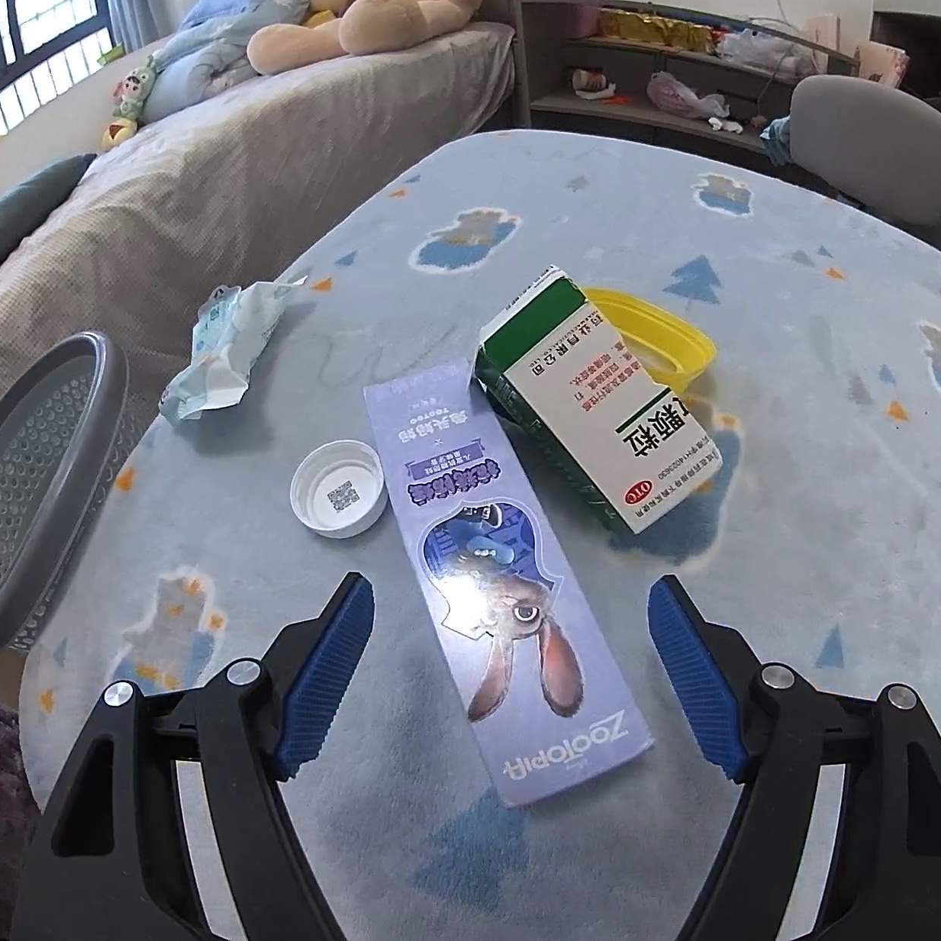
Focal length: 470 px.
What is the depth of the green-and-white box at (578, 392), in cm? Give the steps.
Physical span ≈ 8.1 cm
Endpoints: (503, 310), (679, 503)
Span in pixels = √((679 − 503)² + (503 − 310)²) = 261 px
Depth = focal length × physical span ÷ span in pixels = 470 × 8.1 ÷ 261 = 14.6 cm
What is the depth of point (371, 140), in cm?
75.8
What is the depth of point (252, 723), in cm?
6.1
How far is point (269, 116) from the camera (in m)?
0.53
